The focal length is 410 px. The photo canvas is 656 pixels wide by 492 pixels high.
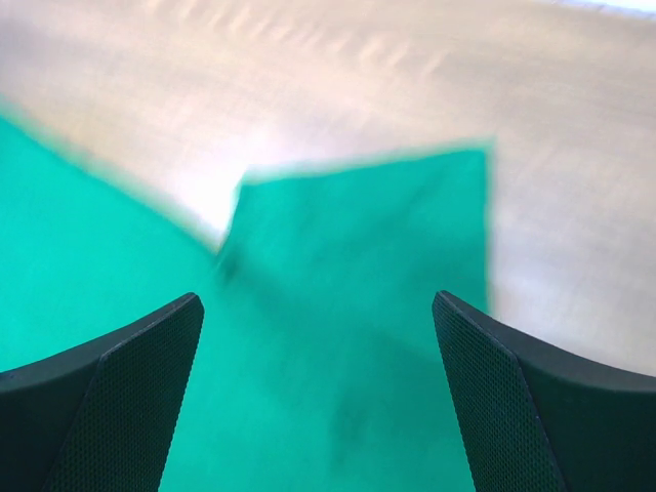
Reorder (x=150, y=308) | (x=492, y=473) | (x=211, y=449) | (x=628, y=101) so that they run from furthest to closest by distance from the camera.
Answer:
(x=150, y=308) → (x=211, y=449) → (x=628, y=101) → (x=492, y=473)

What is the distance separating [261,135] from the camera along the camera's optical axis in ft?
0.952

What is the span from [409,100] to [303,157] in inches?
3.09

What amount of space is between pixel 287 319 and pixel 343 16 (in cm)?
21.4

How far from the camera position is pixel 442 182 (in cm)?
24.9

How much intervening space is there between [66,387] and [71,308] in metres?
0.292

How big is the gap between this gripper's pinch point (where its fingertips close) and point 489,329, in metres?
0.064

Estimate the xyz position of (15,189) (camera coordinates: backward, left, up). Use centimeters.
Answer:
(-35.5, 27.8, 5.3)

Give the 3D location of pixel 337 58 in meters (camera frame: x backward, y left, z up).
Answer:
(-0.280, -0.005, 0.132)

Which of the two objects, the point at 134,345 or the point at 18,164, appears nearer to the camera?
the point at 134,345

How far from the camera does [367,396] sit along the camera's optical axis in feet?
0.808

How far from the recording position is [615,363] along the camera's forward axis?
21.1 centimetres

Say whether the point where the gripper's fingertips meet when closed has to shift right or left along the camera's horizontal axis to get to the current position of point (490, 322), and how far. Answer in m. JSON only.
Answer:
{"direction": "right", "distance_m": 0.050}

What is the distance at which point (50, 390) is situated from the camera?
0.071 metres

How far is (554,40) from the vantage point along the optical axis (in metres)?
0.240

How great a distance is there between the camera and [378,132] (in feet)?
0.870

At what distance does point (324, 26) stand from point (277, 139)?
0.088 metres

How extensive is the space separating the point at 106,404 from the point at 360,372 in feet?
0.590

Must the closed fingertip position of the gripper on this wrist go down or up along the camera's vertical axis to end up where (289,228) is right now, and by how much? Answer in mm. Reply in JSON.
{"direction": "up", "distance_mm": 33}

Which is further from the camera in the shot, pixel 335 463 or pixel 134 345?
pixel 335 463

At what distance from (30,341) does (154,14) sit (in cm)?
29.0

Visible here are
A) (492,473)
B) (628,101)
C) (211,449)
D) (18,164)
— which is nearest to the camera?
(492,473)

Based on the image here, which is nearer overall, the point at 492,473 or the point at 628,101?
the point at 492,473

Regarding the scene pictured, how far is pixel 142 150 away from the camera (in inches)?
12.60

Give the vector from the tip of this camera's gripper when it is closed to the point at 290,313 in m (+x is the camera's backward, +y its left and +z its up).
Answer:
(-0.118, 0.021, -0.023)

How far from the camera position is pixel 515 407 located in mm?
85

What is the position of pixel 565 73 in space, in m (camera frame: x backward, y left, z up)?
(-0.236, -0.139, 0.104)
